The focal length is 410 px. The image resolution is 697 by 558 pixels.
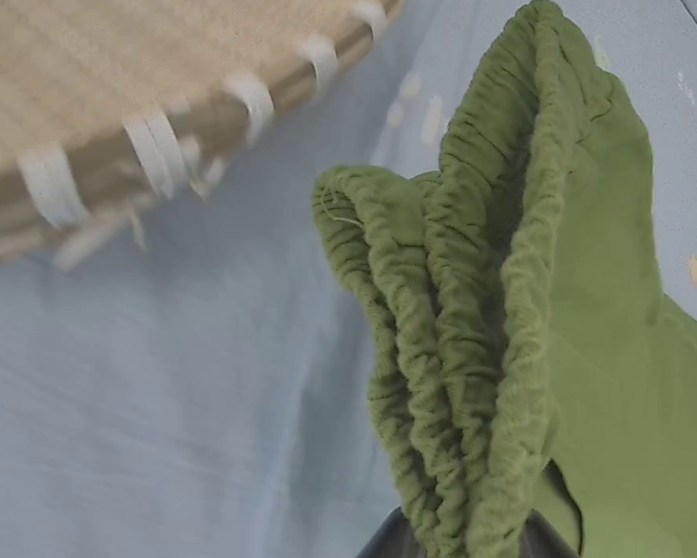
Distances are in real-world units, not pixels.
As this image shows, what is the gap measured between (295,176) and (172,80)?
0.06m

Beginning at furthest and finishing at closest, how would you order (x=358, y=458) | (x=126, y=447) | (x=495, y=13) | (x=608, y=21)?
(x=608, y=21)
(x=495, y=13)
(x=358, y=458)
(x=126, y=447)

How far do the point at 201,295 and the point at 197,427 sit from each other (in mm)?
49

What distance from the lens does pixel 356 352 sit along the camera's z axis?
0.18 meters

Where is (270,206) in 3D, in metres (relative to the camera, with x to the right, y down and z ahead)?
(-0.032, -0.029, 0.170)

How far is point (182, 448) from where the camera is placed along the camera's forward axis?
0.15 meters

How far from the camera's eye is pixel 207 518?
0.15 m

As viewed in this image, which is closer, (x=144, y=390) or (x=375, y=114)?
(x=144, y=390)

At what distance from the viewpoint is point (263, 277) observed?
0.17 meters

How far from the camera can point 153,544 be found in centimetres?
13.8

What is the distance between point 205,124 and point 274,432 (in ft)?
0.39

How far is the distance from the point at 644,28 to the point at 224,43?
17.87 inches

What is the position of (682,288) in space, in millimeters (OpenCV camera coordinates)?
(307, 6, 299)

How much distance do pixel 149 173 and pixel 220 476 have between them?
0.12 metres

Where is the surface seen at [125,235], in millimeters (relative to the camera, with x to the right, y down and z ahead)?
(-83, -16, 149)

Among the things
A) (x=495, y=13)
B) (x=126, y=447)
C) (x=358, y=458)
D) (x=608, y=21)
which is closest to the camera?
(x=126, y=447)

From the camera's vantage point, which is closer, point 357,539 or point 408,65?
point 357,539

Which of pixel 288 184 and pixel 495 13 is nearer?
pixel 288 184

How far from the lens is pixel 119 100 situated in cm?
14.2

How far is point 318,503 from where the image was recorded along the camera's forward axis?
0.16 m

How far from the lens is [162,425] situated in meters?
0.15

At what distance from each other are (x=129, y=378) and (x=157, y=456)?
0.03 m

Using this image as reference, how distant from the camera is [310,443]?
0.542ft
